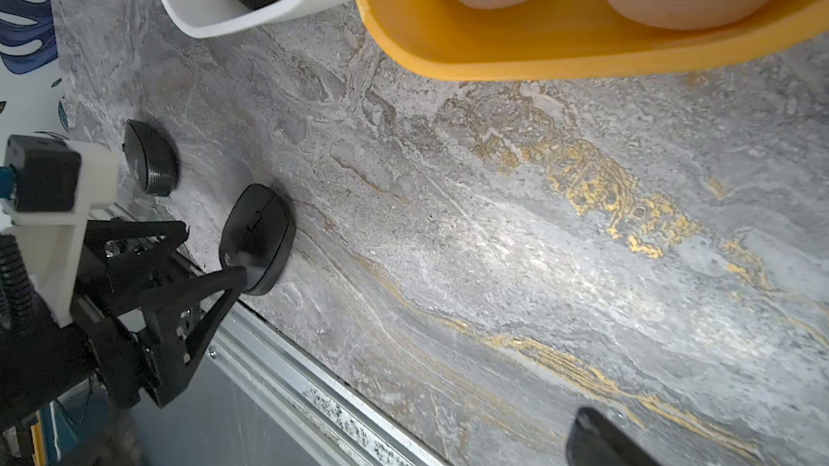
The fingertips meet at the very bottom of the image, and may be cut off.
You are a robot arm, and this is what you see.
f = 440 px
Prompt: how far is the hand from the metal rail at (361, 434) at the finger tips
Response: 27.1 centimeters

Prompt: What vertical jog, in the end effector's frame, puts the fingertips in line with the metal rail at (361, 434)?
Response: 22.0 centimeters down

